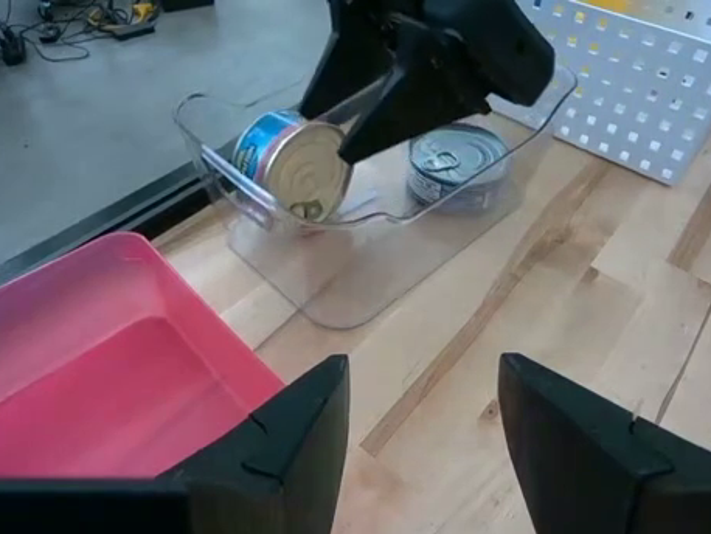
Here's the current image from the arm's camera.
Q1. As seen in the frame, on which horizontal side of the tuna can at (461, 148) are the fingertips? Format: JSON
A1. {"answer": "left"}

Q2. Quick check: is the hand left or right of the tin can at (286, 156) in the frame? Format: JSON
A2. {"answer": "right"}

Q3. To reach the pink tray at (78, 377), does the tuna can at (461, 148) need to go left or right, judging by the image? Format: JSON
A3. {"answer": "left"}

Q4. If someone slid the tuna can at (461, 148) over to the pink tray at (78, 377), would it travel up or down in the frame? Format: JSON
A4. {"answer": "down"}

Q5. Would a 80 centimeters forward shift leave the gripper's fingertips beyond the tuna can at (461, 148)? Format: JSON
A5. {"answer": true}

